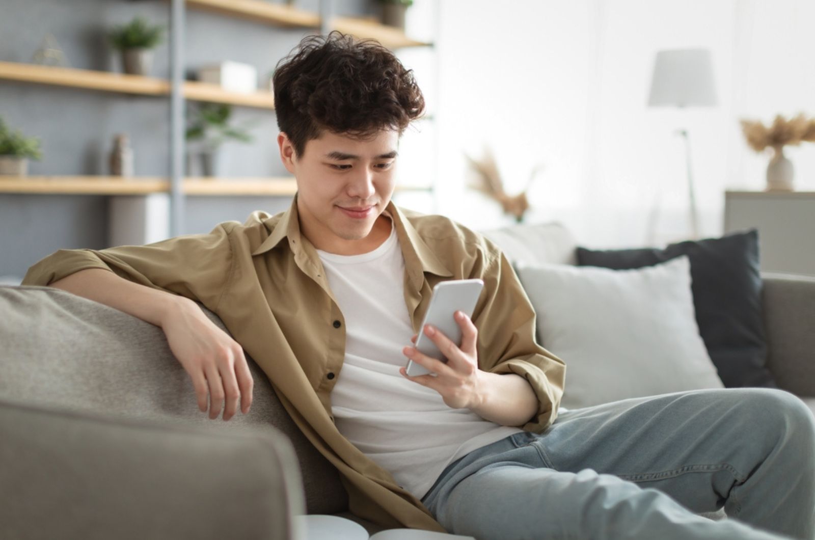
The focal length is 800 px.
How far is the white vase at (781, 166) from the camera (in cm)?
362.9
